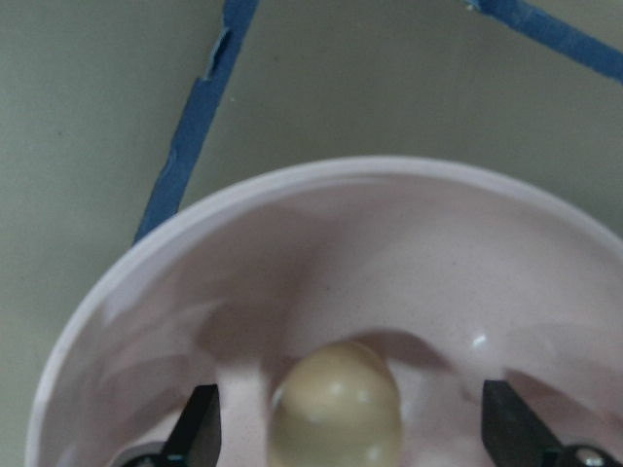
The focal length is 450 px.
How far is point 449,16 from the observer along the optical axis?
0.500 feet

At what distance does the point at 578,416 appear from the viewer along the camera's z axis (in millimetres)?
146

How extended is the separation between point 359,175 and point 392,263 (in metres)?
0.033

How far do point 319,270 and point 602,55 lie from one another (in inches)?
4.94

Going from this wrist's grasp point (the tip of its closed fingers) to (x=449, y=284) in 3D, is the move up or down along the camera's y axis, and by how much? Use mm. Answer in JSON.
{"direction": "up", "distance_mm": 40}

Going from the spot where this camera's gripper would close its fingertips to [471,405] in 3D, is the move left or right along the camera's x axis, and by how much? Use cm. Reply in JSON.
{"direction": "right", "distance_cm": 4.4}

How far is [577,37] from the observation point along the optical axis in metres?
0.157

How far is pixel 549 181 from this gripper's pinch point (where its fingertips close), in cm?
10.6

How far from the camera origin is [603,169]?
0.539 feet

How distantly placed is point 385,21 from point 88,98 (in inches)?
4.01

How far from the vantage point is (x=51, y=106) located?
147 mm

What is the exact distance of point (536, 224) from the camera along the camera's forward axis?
153 mm

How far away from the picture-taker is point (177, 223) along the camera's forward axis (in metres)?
0.150

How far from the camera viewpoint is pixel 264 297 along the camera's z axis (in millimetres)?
151

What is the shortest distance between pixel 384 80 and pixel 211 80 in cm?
5.8

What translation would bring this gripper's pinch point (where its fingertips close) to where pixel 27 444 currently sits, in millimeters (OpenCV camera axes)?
(-116, 18, 1)

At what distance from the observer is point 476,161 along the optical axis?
0.160m

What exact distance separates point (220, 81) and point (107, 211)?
58 millimetres

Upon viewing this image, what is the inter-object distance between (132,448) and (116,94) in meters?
0.107

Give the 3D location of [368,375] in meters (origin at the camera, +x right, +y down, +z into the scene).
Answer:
(0.017, 0.047, 0.148)

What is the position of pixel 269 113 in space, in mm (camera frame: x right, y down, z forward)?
(-16, -40, 152)

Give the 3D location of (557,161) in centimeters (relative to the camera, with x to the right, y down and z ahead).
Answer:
(8.7, -2.6, 16.2)
